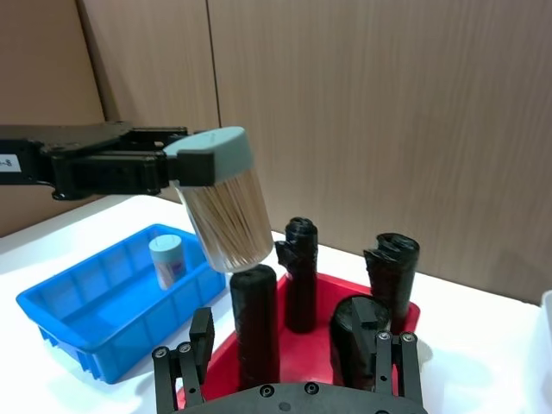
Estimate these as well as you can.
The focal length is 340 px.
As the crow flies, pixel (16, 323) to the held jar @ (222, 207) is 50 centimeters.
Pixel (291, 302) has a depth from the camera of 45 centimeters.
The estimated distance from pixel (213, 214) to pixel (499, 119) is 42 centimeters.
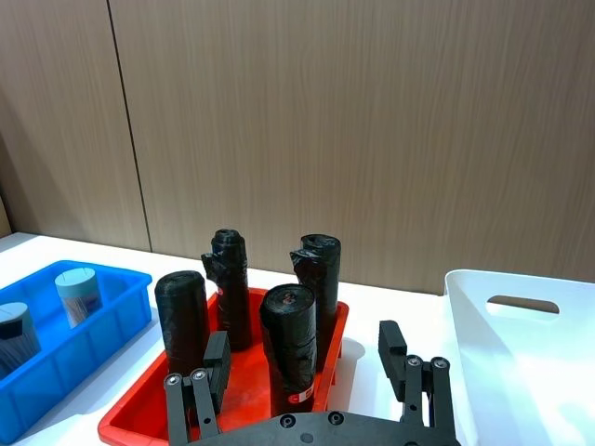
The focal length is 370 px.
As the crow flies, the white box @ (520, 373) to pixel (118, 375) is 49 centimeters.
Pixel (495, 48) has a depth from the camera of 46 centimeters.
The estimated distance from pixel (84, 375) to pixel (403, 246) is 48 centimeters.
